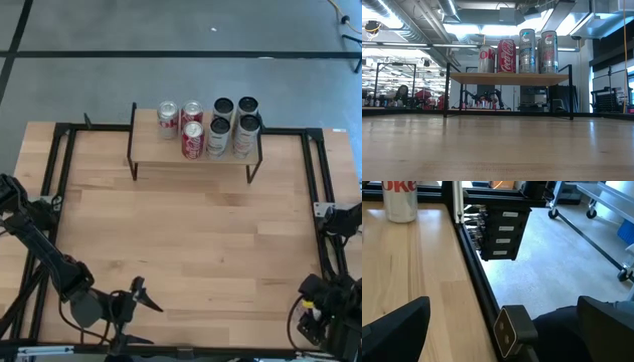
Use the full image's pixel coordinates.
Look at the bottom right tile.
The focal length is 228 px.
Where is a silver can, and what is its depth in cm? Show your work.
Position in the image: (399, 187)
Edges: (382, 188), (416, 188)
Apparent size = 416 − 382 = 34 px
Real size ≈ 6.3 cm
Distance = focal length × real size / apparent size = 228 × 6.3 / 34 = 42.2 cm
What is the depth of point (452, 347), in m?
0.268
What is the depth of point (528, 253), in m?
1.960
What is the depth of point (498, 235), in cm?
66.9
